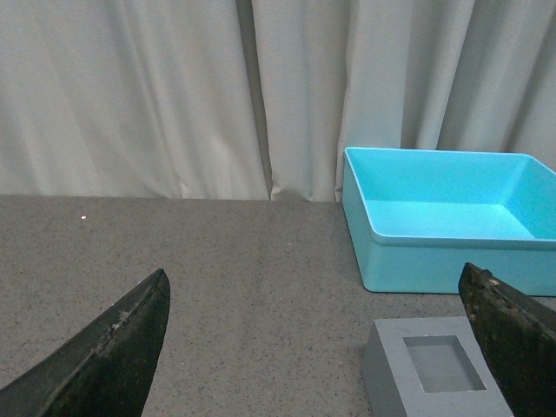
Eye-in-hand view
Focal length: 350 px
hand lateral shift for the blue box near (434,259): Right by 17.7 centimeters.
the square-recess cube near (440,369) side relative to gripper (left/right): Right.
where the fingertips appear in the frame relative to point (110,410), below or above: Above.
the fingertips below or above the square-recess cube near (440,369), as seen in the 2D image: Above.
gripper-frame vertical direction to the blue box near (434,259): Down.
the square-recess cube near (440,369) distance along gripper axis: 10.9 centimeters.
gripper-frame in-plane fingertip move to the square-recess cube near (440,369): Right by 13.0 centimeters and down by 19.2 centimeters.
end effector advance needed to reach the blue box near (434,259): 24.7 centimeters.
